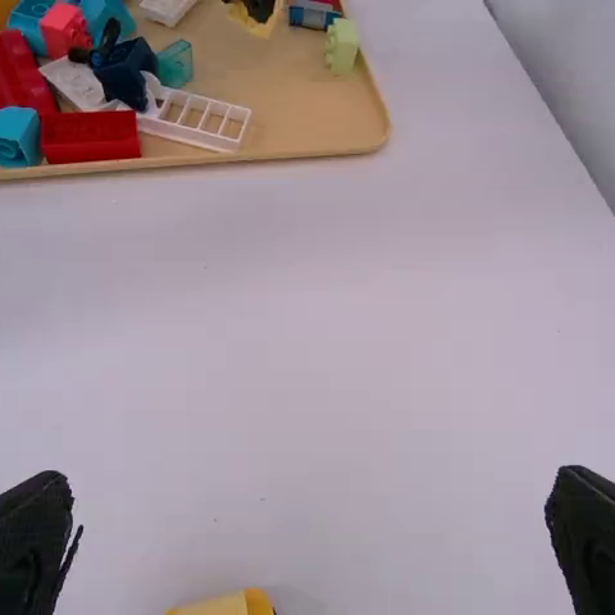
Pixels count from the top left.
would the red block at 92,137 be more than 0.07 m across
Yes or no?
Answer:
No
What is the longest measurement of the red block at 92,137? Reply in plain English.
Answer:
End to end, the red block at 92,137 spans about 6.5 cm.
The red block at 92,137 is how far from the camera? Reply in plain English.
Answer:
The camera sees the red block at 92,137 at a depth of 34.9 cm.
